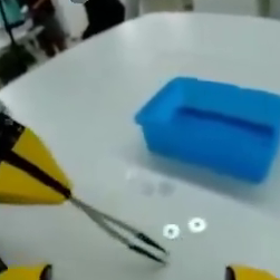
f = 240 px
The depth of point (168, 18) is 97 centimeters.
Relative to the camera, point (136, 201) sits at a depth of 26 centimeters.
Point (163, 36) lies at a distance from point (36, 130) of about 54 centimeters.
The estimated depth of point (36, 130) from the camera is 42 centimeters.
